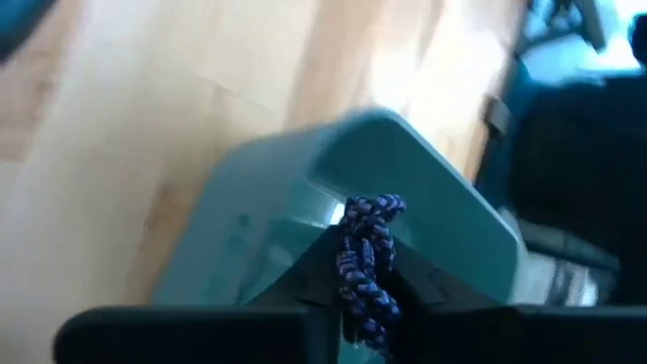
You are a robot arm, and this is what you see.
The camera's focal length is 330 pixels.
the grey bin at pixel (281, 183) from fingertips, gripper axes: left 23 mm / up 23 mm / back 7 mm
